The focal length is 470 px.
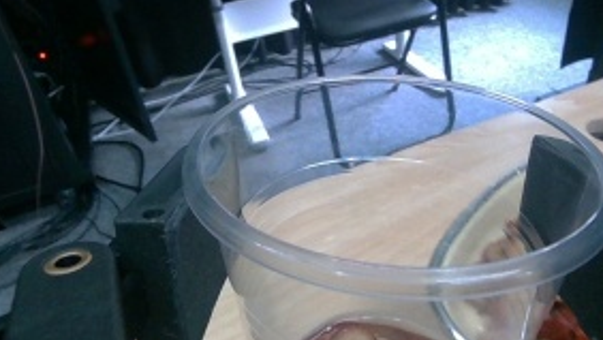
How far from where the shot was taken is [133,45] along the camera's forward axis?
197.6 centimetres

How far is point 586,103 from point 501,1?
223.5 centimetres

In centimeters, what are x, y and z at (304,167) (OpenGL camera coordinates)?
(0.1, 0.1, -13.3)

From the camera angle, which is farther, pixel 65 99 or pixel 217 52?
pixel 217 52

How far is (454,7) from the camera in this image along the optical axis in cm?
235.5

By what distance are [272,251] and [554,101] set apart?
0.542m

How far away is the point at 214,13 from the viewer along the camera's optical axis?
1.661 meters

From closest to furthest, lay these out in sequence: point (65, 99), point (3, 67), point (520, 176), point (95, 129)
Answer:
point (520, 176), point (3, 67), point (65, 99), point (95, 129)

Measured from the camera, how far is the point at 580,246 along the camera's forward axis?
0.209 feet

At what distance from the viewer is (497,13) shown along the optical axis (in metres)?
2.335

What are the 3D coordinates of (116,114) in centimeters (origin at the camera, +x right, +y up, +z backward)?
(-64.0, 19.5, -166.6)

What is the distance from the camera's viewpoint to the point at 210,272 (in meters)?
0.088

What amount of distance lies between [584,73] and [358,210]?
77.21 inches

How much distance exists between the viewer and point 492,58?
1.927 m

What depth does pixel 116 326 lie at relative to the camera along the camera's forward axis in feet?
0.194

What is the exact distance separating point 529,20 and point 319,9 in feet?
4.576

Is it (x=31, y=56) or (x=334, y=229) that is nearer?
(x=334, y=229)

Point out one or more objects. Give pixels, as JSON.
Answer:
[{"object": "clear cup", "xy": [400, 249]}]
